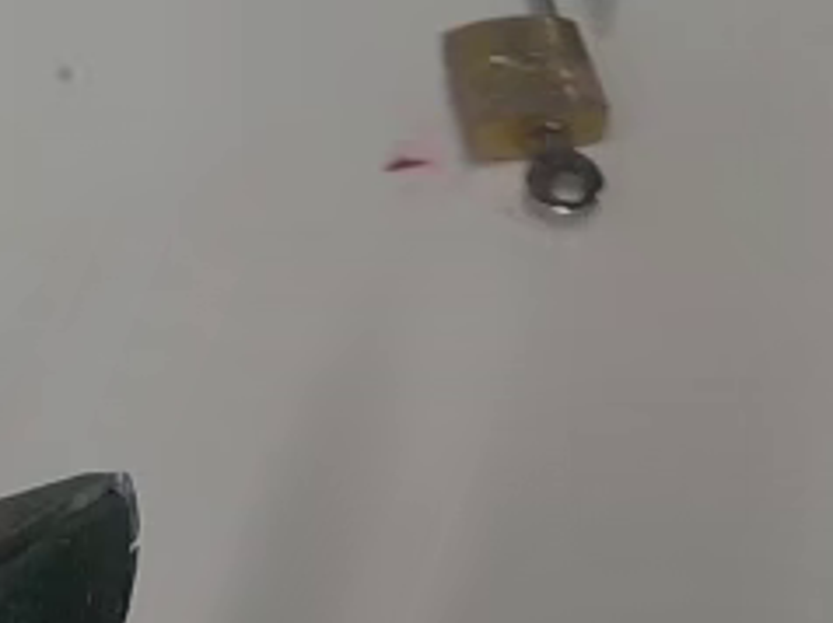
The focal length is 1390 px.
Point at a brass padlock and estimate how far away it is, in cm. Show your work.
Pixel: (526, 78)
Edge pixels: (445, 41), (588, 58)
Span in the image = sqrt((588 - 445)^2 + (58 - 41)^2) = 144 px
Real span ≈ 2.5 cm
Distance = focal length * real span / span in the image = 1390 * 2.5 / 144 = 24.1 cm
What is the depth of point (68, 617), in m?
0.089
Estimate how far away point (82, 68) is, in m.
0.250
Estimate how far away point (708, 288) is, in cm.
21.1
